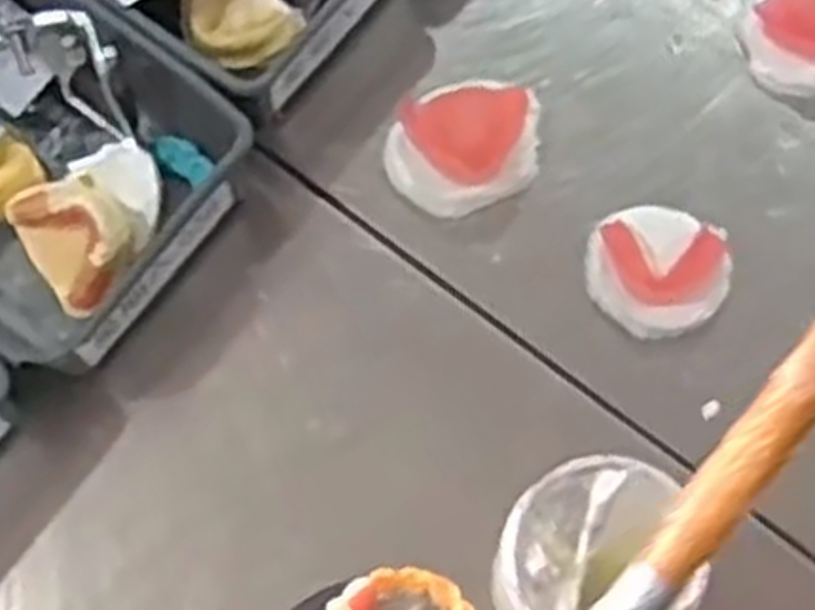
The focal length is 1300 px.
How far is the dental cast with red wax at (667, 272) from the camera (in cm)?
67.6
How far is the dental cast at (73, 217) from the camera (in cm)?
65.5
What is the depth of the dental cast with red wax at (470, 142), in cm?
69.5
